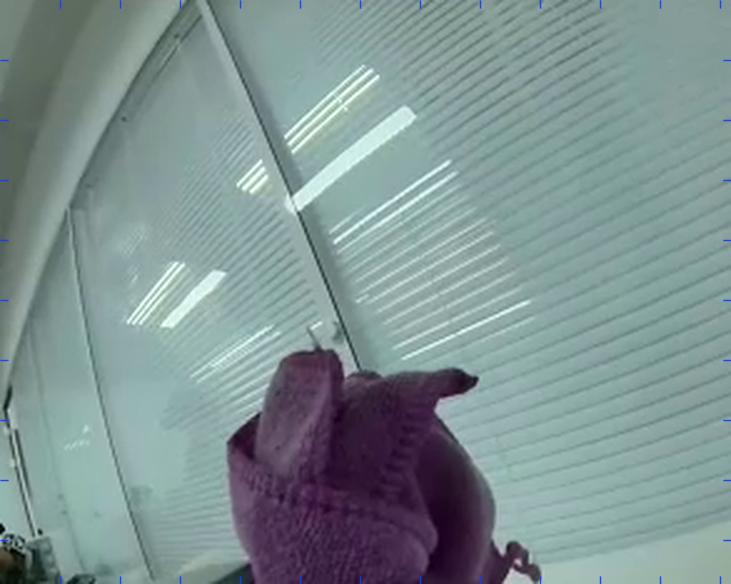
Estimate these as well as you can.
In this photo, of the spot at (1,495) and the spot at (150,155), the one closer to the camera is the spot at (150,155).
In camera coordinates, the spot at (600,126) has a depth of 465 mm.
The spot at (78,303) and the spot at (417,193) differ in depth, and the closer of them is the spot at (417,193).
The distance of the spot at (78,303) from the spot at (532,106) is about 1611 mm.
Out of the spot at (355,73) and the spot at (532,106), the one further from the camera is the spot at (355,73).
